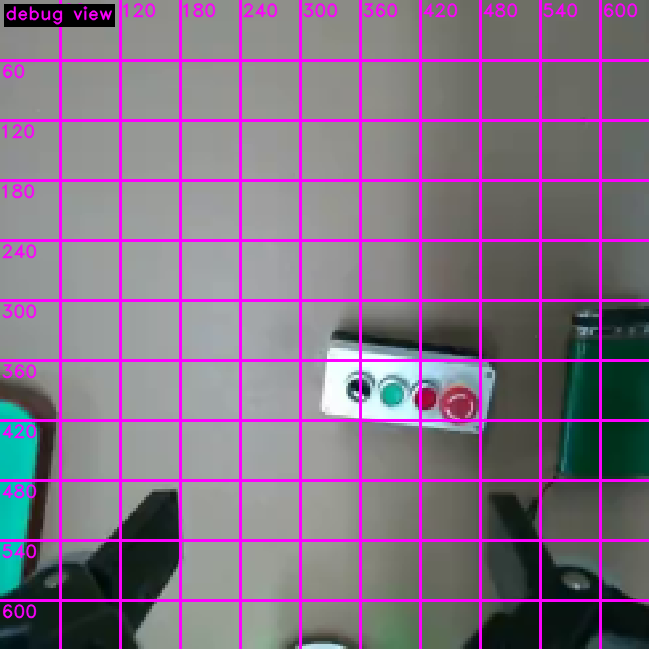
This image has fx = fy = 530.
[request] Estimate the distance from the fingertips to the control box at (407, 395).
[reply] ~36.9 centimeters.
